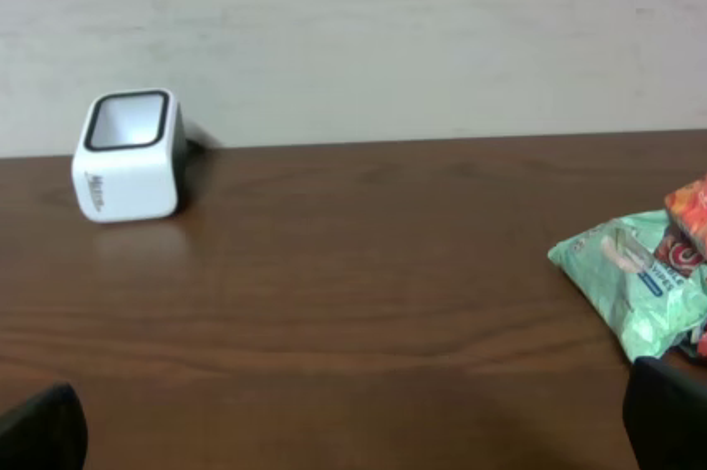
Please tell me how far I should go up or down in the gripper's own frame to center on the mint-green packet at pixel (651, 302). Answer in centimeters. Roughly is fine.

10 cm down

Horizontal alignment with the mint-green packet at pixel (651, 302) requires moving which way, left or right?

Right

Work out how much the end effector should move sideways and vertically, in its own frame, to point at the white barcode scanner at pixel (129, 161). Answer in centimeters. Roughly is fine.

18 cm to the left; 7 cm down

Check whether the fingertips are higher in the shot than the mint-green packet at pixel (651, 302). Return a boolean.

False

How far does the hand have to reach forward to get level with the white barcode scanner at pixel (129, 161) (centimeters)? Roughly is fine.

37 cm

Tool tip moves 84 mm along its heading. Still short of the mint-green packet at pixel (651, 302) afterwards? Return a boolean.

True

